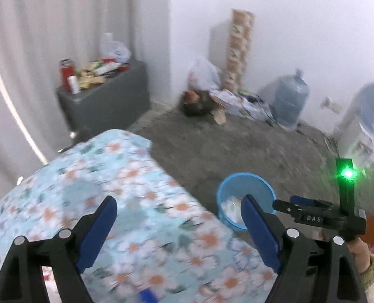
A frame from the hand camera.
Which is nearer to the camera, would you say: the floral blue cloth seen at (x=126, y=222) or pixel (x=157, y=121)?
The floral blue cloth seen at (x=126, y=222).
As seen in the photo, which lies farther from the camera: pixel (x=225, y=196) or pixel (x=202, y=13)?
Pixel (x=202, y=13).
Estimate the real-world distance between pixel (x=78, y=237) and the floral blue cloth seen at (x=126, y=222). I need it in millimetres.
About 292 mm.
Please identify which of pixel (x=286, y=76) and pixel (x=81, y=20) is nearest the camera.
Pixel (x=81, y=20).
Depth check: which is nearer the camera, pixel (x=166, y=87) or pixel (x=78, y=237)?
Pixel (x=78, y=237).
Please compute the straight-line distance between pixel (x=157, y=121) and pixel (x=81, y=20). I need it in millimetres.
About 964 mm.
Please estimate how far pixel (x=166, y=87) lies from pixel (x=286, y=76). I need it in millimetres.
About 1012 mm.
